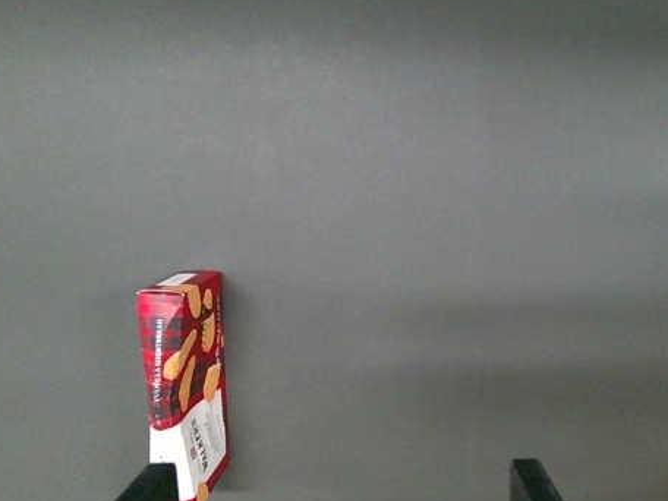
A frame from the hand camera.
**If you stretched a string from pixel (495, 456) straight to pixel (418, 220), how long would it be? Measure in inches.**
10.2

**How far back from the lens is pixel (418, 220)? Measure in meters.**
0.534

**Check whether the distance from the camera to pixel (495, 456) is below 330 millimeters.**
no

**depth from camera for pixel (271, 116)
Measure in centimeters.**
53.3

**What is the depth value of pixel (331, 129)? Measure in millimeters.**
531

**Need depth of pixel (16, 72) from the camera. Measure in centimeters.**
54.6

